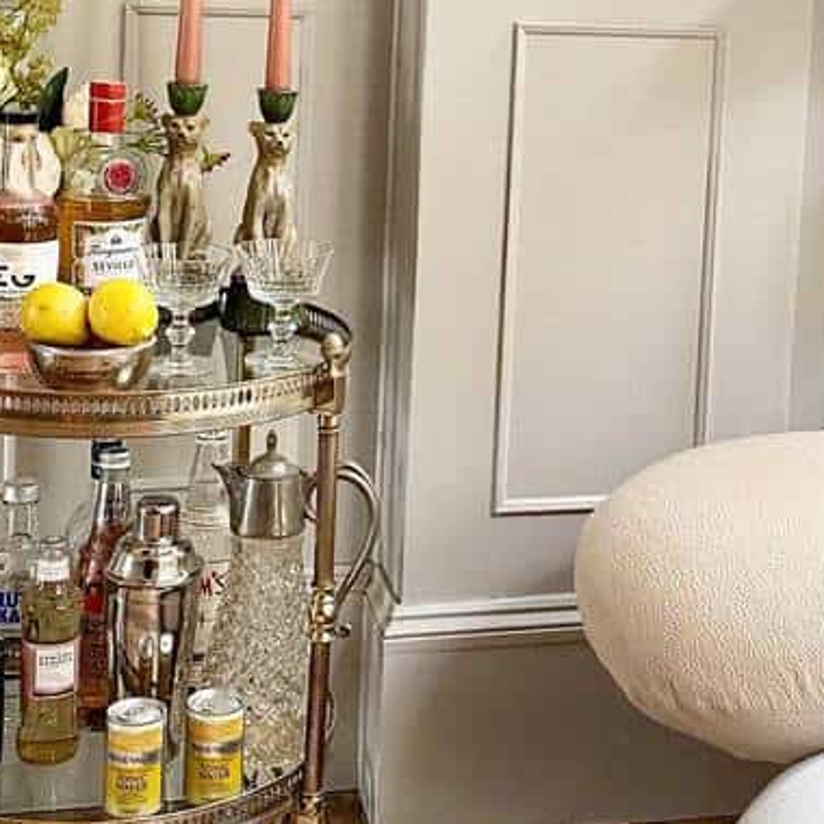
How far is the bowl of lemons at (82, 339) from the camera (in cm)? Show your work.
Opposite edges: (22, 328), (158, 328)
Physical span ≈ 12.5 cm
Span in pixels = 158 - 22 = 136 px
Focal length ≈ 1960 px
Distance = focal length * physical span / span in pixels = 1960 * 12.5 / 136 = 180.1 cm
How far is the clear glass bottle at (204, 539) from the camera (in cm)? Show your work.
Opposite edges: (198, 439), (201, 674)
Physical span ≈ 25.2 cm
Span in pixels = sqrt((201 - 198)^2 + (674 - 439)^2) = 235 px
Distance = focal length * physical span / span in pixels = 1960 * 25.2 / 235 = 210.2 cm
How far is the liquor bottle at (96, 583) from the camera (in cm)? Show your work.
Opposite edges: (116, 443), (85, 722)
Physical span ≈ 28.5 cm
Span in pixels = sqrt((116 - 85)^2 + (722 - 443)^2) = 281 px
Distance = focal length * physical span / span in pixels = 1960 * 28.5 / 281 = 198.8 cm
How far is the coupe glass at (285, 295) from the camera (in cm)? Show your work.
Opposite edges: (264, 239), (274, 374)
Physical span ≈ 13.7 cm
Span in pixels = sqrt((274 - 264)^2 + (374 - 239)^2) = 135 px
Distance = focal length * physical span / span in pixels = 1960 * 13.7 / 135 = 198.9 cm
